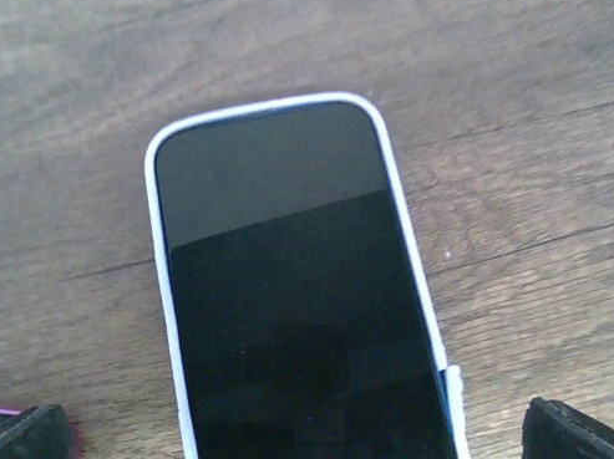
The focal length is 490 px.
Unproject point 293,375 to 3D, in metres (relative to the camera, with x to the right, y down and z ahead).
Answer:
(-0.004, 0.041, 0.134)

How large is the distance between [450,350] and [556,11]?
0.125 meters

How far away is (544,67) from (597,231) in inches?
2.33

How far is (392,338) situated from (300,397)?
0.031 metres

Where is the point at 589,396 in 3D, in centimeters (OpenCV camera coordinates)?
(8.4, 5.0, 14.4)

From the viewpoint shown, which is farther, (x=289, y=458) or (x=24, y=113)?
(x=24, y=113)

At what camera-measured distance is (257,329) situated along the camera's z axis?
137mm

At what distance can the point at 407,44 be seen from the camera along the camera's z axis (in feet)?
0.572

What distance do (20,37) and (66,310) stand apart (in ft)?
0.336

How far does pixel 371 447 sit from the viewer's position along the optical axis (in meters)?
0.130

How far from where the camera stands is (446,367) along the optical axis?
135mm

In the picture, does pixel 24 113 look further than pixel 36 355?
Yes

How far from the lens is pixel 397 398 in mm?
133

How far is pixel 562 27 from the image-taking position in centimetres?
17.6

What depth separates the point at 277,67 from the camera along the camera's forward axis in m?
0.173

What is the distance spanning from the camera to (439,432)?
5.15 inches

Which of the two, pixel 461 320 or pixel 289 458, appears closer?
pixel 289 458

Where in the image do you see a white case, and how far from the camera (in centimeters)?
[300, 326], 13.8 centimeters
